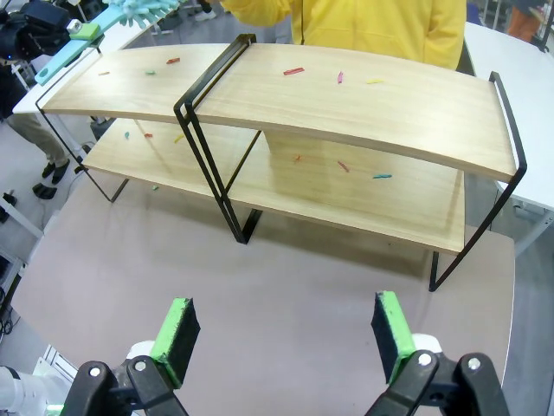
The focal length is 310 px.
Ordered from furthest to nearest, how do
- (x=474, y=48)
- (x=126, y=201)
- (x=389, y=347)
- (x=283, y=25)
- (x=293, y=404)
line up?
(x=283, y=25)
(x=474, y=48)
(x=126, y=201)
(x=293, y=404)
(x=389, y=347)

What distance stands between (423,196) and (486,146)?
0.614 ft

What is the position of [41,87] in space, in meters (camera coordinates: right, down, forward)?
(-1.412, -0.757, 1.369)

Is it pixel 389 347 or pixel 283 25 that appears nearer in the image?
pixel 389 347

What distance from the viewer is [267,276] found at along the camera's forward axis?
60.8 cm

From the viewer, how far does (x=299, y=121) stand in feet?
1.114

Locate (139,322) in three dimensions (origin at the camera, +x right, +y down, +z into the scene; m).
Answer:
(-0.287, 0.226, 0.581)

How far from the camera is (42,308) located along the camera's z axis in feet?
2.023

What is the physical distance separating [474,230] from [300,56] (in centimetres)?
51.5

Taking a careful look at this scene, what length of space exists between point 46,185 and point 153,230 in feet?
6.722

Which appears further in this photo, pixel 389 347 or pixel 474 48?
pixel 474 48

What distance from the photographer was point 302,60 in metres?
0.415

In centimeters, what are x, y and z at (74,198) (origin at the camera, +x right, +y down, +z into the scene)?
(-60.7, -4.6, 79.9)

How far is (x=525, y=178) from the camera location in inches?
24.67

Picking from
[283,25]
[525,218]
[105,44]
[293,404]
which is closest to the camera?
[293,404]

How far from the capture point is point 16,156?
7.769ft

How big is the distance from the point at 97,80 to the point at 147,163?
203 mm

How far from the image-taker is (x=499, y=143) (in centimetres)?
29.3

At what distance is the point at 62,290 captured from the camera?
63.9 centimetres

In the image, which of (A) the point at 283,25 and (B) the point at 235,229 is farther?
(A) the point at 283,25

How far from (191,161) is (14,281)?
1.903 metres

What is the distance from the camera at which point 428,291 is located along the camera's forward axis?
54.3 cm

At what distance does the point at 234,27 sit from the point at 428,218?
12.086 feet
